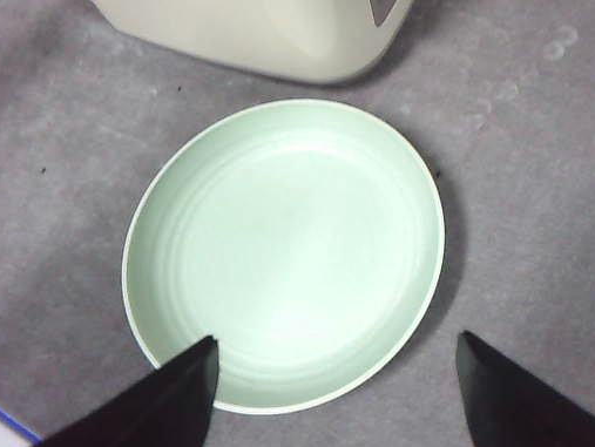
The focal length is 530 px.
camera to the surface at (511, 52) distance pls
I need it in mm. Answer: Approximately 355 millimetres.
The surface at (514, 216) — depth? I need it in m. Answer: Estimated at 0.310 metres.
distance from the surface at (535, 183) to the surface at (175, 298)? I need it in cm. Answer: My estimate is 23.6 centimetres.
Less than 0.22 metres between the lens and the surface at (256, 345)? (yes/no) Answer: No
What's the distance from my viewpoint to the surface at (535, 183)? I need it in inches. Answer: I'd say 12.4 inches.
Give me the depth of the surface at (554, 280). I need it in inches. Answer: Depth: 11.4 inches.
